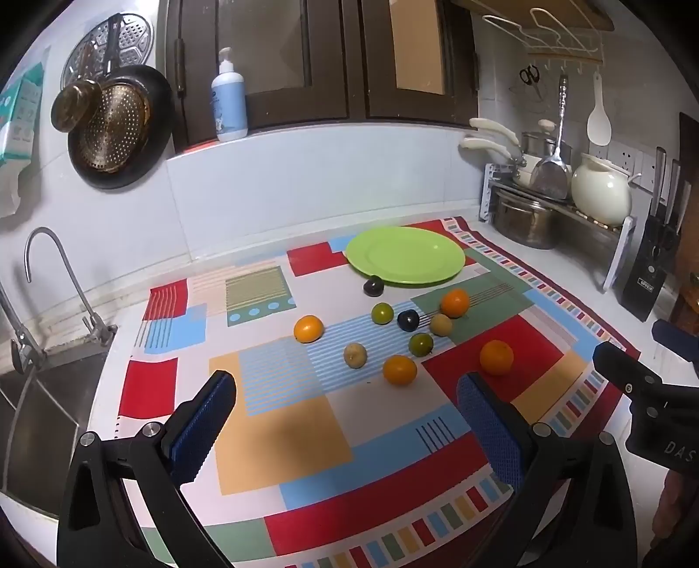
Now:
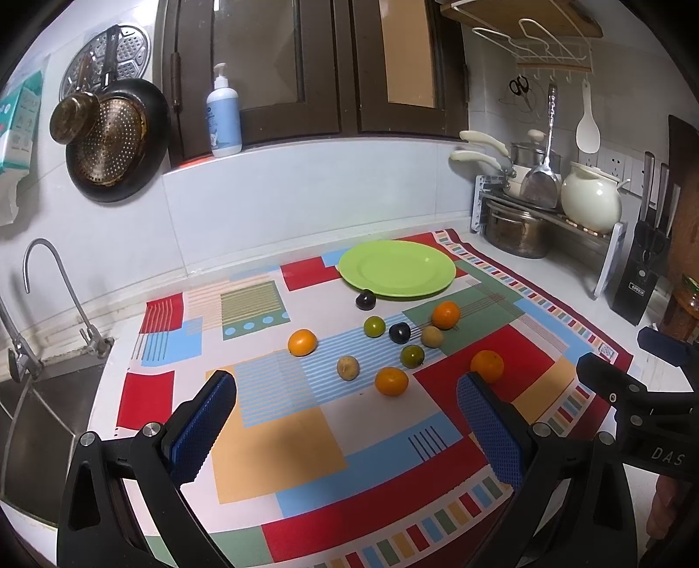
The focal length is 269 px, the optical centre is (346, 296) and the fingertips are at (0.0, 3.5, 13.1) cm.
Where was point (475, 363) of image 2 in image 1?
[485, 354]
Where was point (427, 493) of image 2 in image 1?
[433, 487]
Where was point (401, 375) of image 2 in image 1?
[409, 364]
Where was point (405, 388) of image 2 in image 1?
[414, 377]
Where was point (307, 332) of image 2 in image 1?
[314, 319]
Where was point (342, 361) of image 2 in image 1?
[349, 349]
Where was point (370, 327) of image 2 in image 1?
[378, 314]
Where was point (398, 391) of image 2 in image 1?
[406, 380]
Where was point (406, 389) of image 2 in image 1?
[414, 378]
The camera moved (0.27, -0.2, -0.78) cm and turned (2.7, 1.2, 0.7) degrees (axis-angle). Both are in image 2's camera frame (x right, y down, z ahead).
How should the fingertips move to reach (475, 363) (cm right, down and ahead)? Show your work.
Same point in image 1: (485, 354)
Lens distortion: too large to triangulate
Depth by eye ≈ 26.4 cm
Right of the camera ≈ 14.2 cm
Down from the camera ≈ 7.4 cm
From the fingertips = (right, down, depth) - fingertips = (14.2, 7.4, 26.4) - (0.0, 3.5, 13.1) = (14.2, 3.9, 13.3) cm
Between the fingers? no
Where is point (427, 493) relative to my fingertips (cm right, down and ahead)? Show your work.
Same point in image 1: (433, 487)
Lens distortion: too large to triangulate
Depth by eye ≈ 17.5 cm
Right of the camera ≈ 6.8 cm
Down from the camera ≈ 16.7 cm
From the fingertips = (right, down, depth) - fingertips = (6.8, 16.7, 17.5) - (0.0, 3.5, 13.1) = (6.8, 13.2, 4.4) cm
Between the fingers? no
